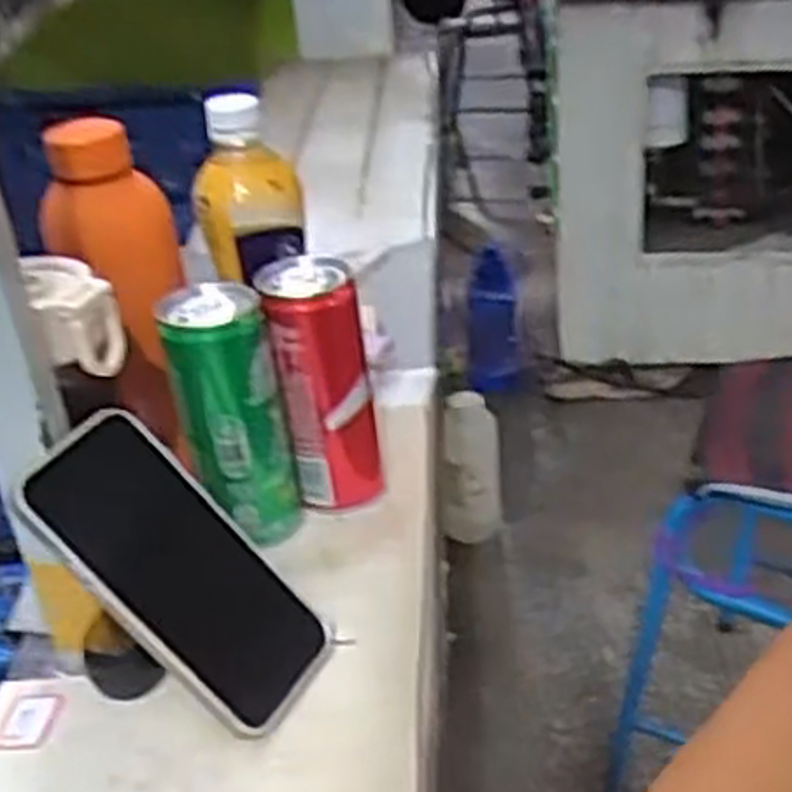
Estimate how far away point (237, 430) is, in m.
0.62
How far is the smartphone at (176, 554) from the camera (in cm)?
55.6
